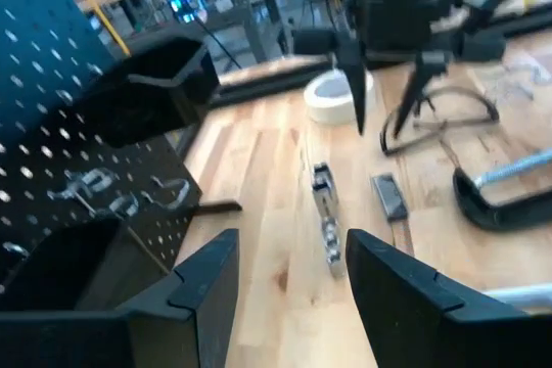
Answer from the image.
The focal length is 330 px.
displacement to the peg board at (25, 52), fingertip origin, gripper axes
=> left by 21.1 cm, up by 6.7 cm, forward by 18.9 cm
